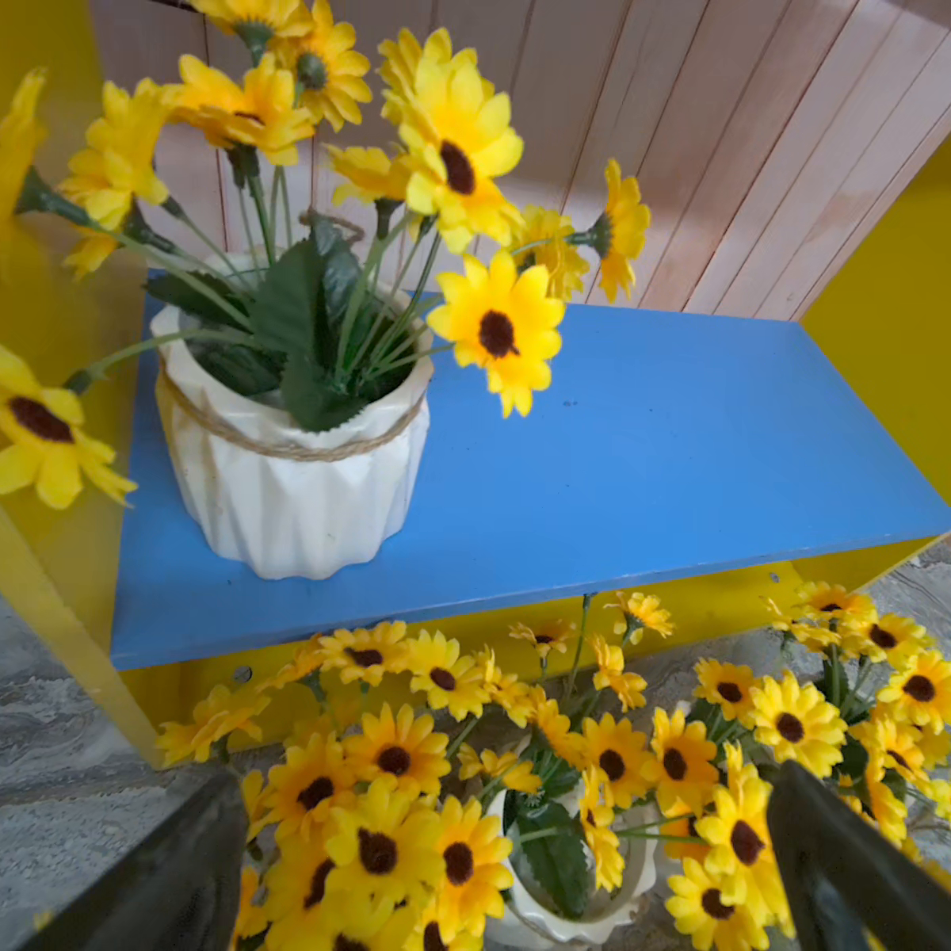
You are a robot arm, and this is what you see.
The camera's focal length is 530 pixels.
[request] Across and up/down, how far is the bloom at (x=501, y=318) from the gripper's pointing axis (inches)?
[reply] Left: 0.1in and up: 2.4in.
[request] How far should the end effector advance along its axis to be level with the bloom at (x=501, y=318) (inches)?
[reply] 3.2in.
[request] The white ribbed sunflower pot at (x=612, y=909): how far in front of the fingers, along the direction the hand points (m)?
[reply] 0.067m.
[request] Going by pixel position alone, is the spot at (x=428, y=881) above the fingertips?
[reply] No.
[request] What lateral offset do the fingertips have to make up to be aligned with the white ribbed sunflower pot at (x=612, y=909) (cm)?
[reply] Right: 4.6cm.
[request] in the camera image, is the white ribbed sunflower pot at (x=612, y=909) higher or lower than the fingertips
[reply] Lower.
